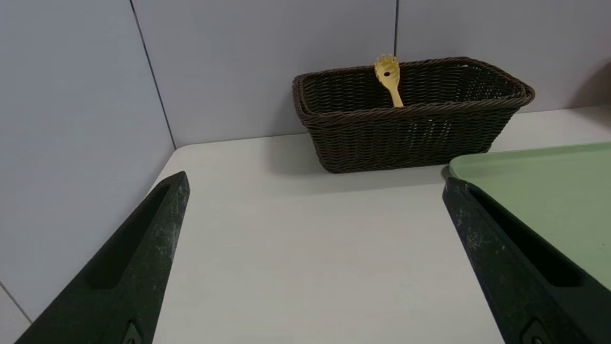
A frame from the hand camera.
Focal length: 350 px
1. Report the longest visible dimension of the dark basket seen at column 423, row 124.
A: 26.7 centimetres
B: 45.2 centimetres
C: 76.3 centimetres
A
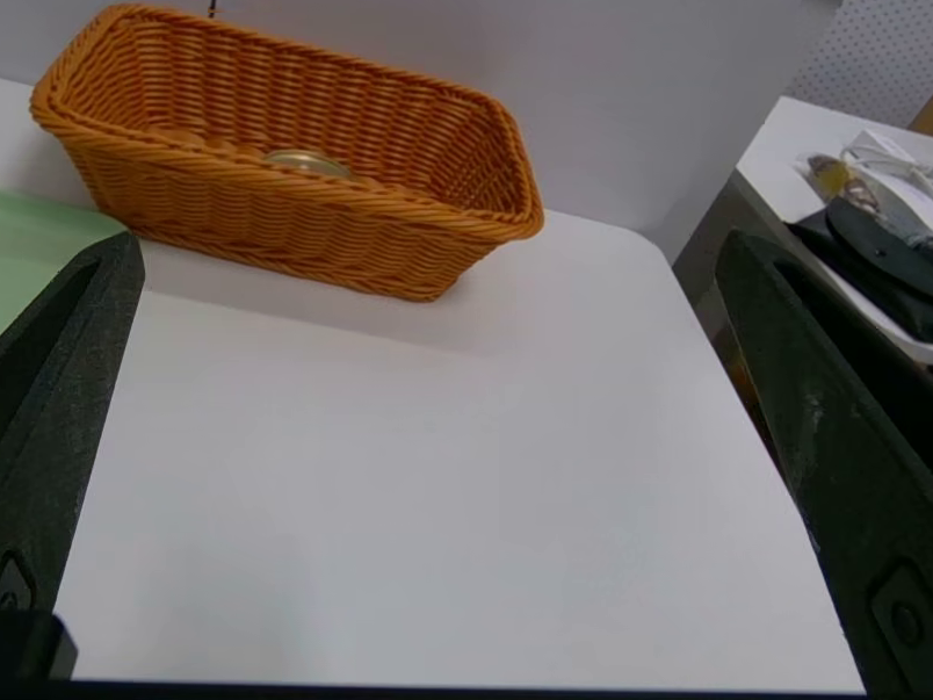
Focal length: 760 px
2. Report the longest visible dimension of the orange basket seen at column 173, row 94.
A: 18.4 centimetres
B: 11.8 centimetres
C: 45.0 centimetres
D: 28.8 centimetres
D
